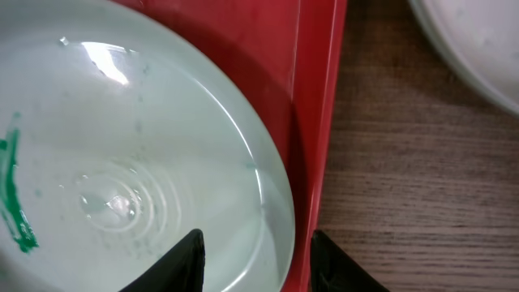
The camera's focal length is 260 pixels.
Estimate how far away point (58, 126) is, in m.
0.121
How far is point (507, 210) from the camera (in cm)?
13.4
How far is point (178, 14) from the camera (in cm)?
11.1
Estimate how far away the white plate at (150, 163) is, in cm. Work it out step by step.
Physical span ~ 12.3 cm
Opposite edges: (18, 146), (274, 146)
Span in the image = 274 - 18 = 256 px
Distance = focal length * physical span / span in the image = 260 * 12.3 / 256 = 12.5 cm
